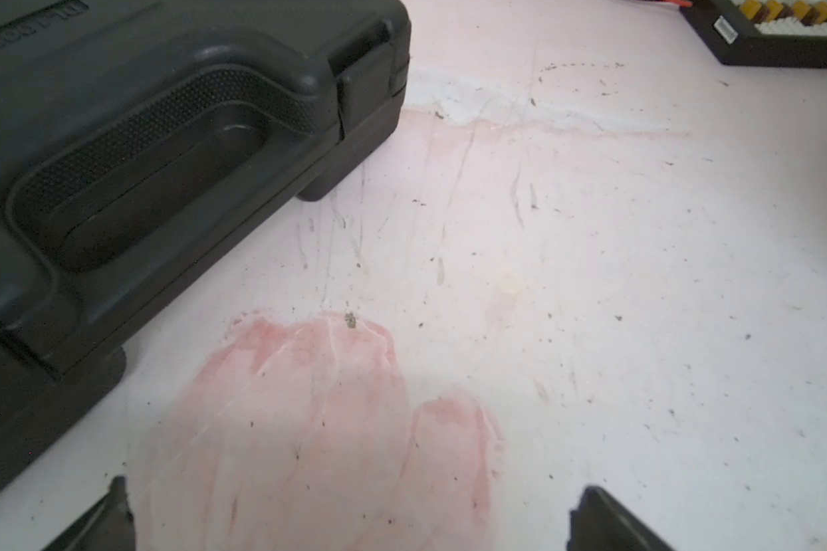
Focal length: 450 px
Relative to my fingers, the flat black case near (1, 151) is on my left.
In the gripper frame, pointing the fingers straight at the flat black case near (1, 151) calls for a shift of 0.100 m left and 0.057 m up.
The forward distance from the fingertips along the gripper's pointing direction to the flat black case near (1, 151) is 0.064 m.
